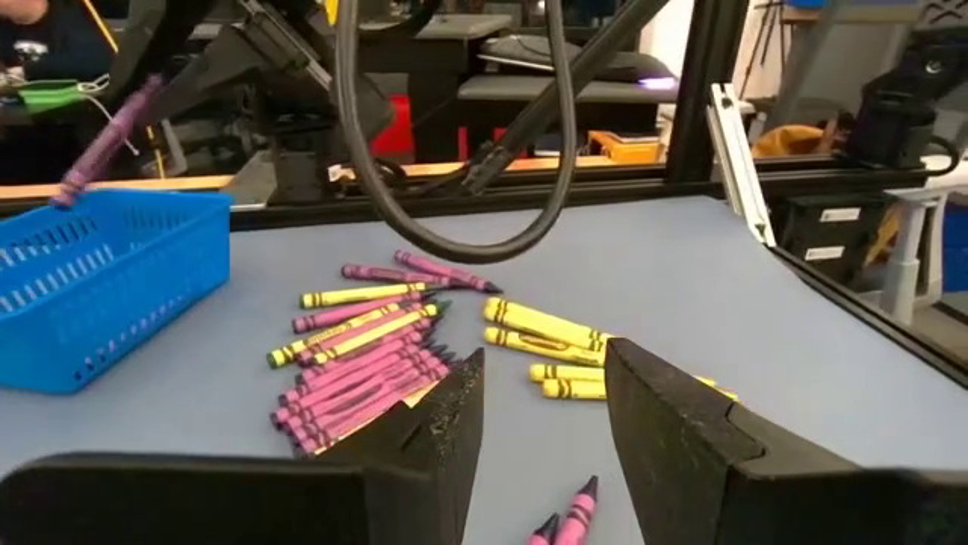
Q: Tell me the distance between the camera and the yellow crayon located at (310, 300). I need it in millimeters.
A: 308 mm
